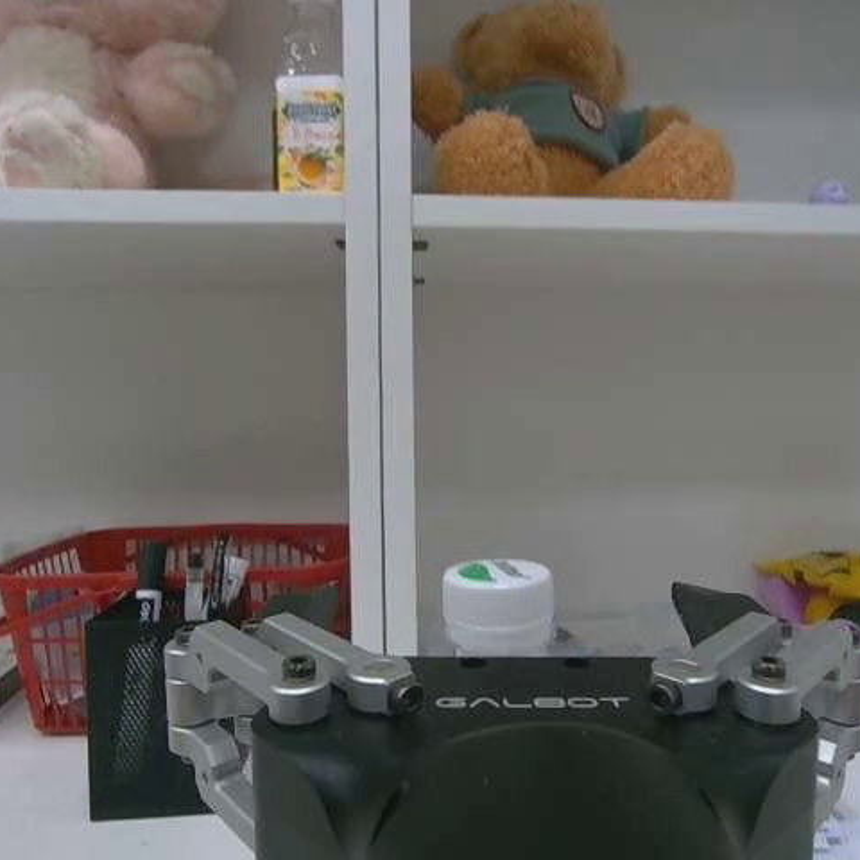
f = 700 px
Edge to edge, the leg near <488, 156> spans 63 millimeters.
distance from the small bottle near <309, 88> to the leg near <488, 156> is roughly 118 millimeters
